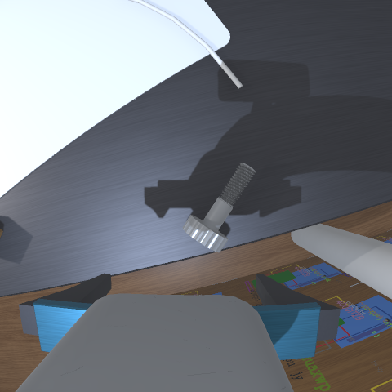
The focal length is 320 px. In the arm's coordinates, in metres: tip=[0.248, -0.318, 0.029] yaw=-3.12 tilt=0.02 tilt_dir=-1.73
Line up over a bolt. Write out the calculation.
Bolt: pixel (219, 212)
Spot straight below the gripper: (189, 245)
Error right in the image ≈ 0.026 m
Error up in the image ≈ 0.031 m
Image right, in the arm's axes = (cos(yaw), sin(yaw)) = (cos(-3.12), sin(-3.12)) = (-1.000, -0.022)
Image up, in the arm's axes = (-sin(yaw), cos(yaw)) = (0.022, -1.000)
Move = error right * image right + error up * image up = 0.026 * (-1.000, -0.022) + 0.031 * (0.022, -1.000) = (-0.025, -0.032) m
Goal = tip + move = (0.248, -0.318) + (-0.025, -0.032) = (0.223, -0.350) m
Distance to move = sqrt((-0.025)^2 + (-0.032)^2) = 0.041 m
Lined up already (within 0.02 m)? 0.041 >= 0.02, so no
